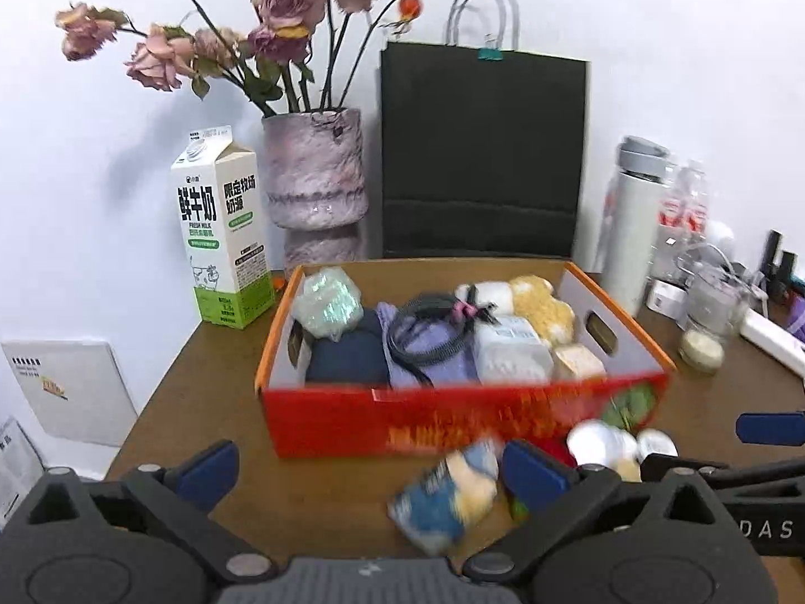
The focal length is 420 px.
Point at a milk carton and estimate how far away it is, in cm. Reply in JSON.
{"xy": [221, 245], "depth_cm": 41.6}
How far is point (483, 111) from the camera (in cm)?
41.8
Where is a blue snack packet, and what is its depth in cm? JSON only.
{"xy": [446, 496], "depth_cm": 25.0}
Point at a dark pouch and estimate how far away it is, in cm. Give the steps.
Location: (346, 354)
Edge pixels: (310, 348), (383, 348)
Apparent span = 383 - 310 = 73 px
Actual span ~ 6.6 cm
Depth = focal length * actual span / apparent span = 420 * 6.6 / 73 = 38.0 cm
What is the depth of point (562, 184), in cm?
44.5
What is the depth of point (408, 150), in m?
0.446
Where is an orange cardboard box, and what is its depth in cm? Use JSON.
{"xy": [432, 419], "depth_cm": 28.0}
